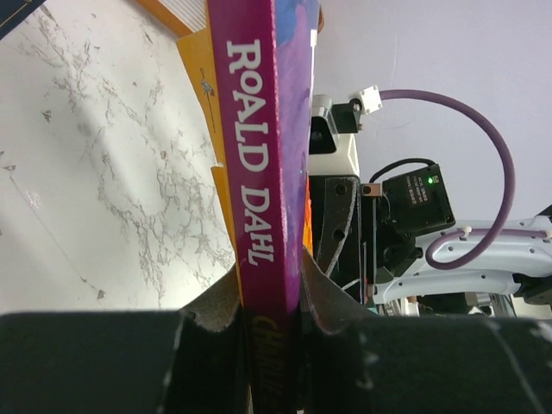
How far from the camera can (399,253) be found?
0.351 m

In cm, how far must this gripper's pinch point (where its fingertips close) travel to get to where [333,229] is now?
9.2

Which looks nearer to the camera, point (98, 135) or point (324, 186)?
point (324, 186)

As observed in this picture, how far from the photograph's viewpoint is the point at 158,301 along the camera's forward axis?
1.095 ft

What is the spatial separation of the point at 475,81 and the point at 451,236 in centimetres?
40.9

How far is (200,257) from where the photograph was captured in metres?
0.406

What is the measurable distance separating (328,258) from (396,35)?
0.576 meters

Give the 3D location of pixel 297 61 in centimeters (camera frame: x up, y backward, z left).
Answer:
(3.1, -7.0, -0.3)

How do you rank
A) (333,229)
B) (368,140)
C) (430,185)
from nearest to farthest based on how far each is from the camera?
(333,229) < (430,185) < (368,140)

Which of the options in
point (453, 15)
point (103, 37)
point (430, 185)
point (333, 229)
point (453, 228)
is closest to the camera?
point (333, 229)

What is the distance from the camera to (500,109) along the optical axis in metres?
0.637

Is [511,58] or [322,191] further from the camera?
[511,58]

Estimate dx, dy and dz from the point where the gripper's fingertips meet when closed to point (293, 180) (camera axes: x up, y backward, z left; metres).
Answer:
(0.025, 0.074, -0.005)

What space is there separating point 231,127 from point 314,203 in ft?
0.652

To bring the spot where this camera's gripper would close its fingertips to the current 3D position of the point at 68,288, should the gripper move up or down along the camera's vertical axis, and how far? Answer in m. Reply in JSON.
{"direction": "down", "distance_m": 0.043}

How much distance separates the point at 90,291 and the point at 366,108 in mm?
263

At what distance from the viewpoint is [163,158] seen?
38.6 centimetres

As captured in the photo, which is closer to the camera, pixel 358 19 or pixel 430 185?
pixel 430 185

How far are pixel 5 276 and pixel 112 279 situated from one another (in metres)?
0.081

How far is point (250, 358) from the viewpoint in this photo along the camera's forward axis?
0.161 feet

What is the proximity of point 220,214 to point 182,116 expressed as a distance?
13.8cm

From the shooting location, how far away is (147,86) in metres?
0.388

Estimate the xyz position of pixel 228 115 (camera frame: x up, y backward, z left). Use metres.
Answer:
(0.017, -0.062, 0.010)

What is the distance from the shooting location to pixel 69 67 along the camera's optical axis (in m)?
0.301

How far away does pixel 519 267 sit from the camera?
1.321 feet

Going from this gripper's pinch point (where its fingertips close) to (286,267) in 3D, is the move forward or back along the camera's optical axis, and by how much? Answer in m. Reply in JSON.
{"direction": "back", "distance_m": 0.073}

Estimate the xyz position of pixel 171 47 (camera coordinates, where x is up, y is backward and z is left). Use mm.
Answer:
(214, -445, 145)
